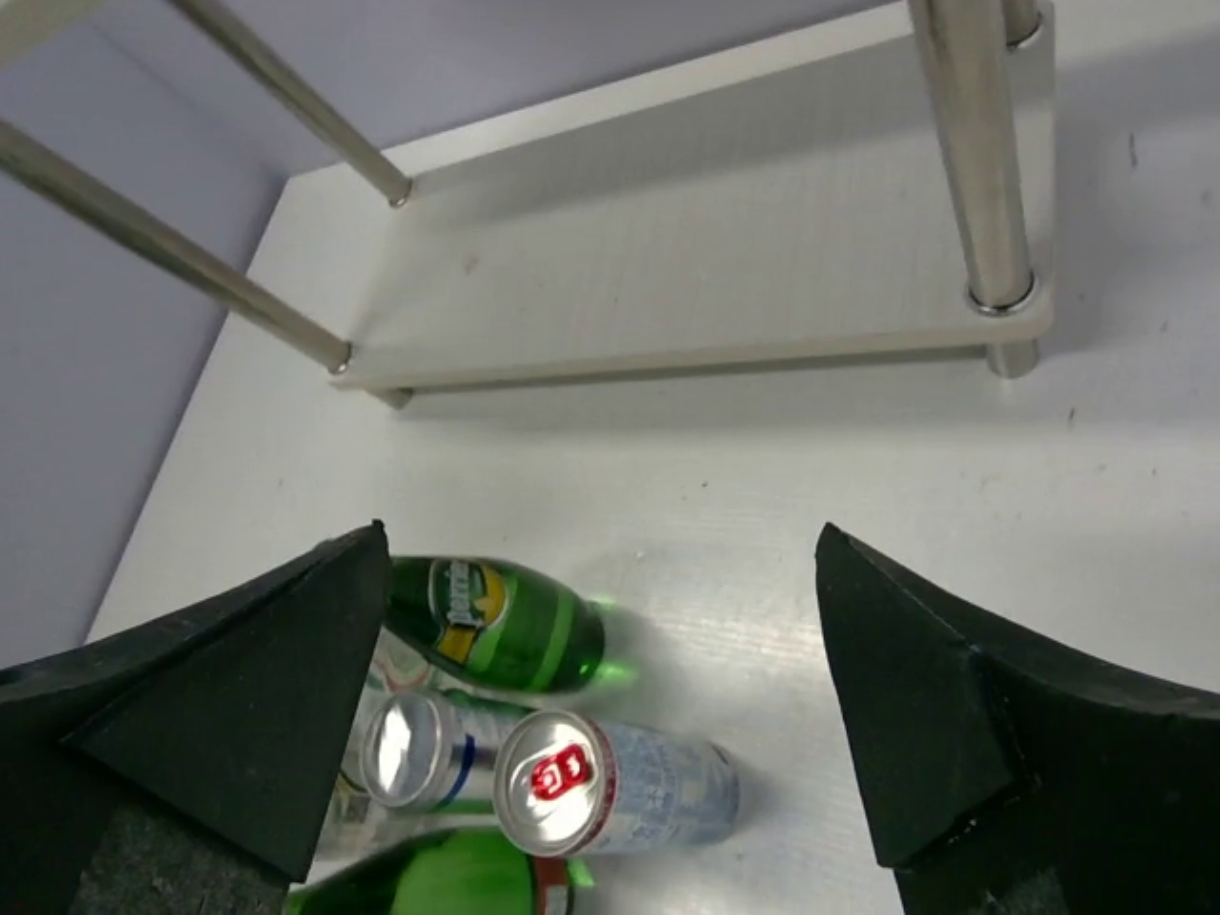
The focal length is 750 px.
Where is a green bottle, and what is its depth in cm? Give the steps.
Pixel: (498, 624)
Opposite edges: (488, 685), (504, 560)
Span in pixels = √((504 − 488)² + (685 − 560)²) = 126 px
Physical span ≈ 6.3 cm
Distance = focal length × physical span / span in pixels = 750 × 6.3 / 126 = 37.5 cm
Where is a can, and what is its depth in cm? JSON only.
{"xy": [586, 786], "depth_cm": 27.5}
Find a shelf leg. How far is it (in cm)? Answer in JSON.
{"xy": [959, 33], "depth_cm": 21.9}
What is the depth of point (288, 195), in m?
0.89
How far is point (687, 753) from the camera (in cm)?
33.8
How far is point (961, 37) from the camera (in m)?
0.22
